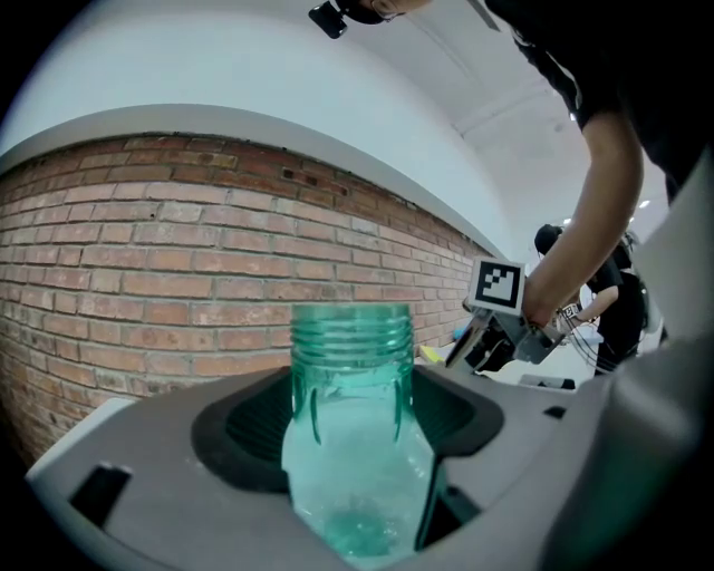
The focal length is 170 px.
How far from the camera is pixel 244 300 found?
35.3 cm

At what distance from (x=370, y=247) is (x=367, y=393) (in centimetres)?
54.8

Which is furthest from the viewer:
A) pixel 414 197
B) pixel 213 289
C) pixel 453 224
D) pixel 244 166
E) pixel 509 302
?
pixel 453 224

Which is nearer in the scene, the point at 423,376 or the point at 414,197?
the point at 423,376

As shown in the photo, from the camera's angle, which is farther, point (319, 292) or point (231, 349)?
point (319, 292)

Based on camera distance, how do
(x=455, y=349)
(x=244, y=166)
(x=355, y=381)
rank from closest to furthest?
(x=355, y=381) < (x=455, y=349) < (x=244, y=166)

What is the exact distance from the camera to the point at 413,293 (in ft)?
2.225

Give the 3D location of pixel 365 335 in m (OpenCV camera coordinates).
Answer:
(0.004, 0.020, 0.068)

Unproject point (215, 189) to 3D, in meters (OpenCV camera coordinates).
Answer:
(-0.360, -0.254, 0.324)

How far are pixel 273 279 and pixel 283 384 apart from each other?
375 millimetres

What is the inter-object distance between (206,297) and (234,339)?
0.378ft

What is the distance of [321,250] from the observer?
1.560ft

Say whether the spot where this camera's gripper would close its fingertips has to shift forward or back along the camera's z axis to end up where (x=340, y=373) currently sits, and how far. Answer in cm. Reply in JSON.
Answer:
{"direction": "back", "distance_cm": 4.3}

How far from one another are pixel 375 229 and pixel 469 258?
0.883m

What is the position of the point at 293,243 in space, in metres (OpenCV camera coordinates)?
(-0.167, -0.118, 0.433)

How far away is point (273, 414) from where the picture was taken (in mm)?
61

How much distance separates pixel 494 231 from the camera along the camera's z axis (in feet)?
3.917

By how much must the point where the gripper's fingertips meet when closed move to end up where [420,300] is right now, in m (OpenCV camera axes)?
(0.267, 0.004, 0.588)

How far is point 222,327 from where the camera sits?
31.8 cm

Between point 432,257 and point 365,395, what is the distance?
840mm

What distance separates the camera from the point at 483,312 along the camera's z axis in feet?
0.603

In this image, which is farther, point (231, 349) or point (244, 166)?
point (244, 166)

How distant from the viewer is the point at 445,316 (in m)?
0.809

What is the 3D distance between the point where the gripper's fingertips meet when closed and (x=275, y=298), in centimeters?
35.1

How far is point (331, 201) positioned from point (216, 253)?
0.368 meters

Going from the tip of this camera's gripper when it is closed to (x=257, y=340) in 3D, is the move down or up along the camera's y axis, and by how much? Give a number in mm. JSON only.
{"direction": "down", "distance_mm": 73}

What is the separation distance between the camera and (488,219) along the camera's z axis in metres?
1.109
